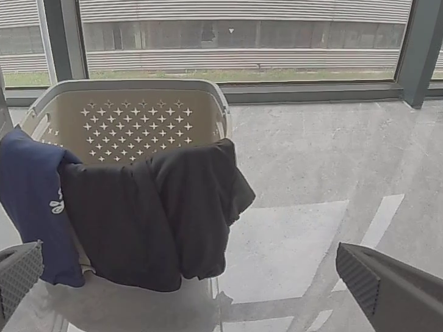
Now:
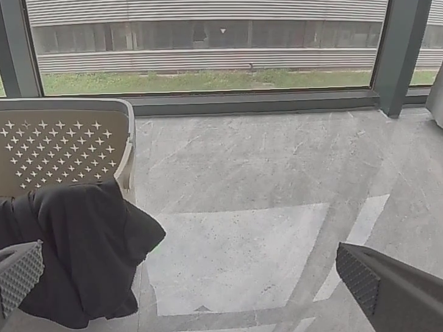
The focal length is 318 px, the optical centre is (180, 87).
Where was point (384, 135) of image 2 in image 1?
[410, 123]
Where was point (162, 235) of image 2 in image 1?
[252, 197]
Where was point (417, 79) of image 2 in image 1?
[437, 74]
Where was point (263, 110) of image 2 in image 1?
[299, 100]
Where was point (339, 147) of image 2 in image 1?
[371, 133]
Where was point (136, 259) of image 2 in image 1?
[233, 218]
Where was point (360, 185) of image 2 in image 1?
[394, 165]
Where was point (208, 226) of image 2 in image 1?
[267, 200]
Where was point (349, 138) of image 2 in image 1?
[379, 125]
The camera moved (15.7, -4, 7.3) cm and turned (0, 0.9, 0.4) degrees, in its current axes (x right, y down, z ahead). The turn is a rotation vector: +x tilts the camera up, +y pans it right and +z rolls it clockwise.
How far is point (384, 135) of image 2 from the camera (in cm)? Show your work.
In image 1: (410, 123)
Lens distortion: too large to triangulate
Depth by eye ≈ 106.8 cm
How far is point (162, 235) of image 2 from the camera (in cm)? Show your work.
In image 1: (252, 197)
Lens distortion: too large to triangulate
Depth by eye ≈ 49.0 cm
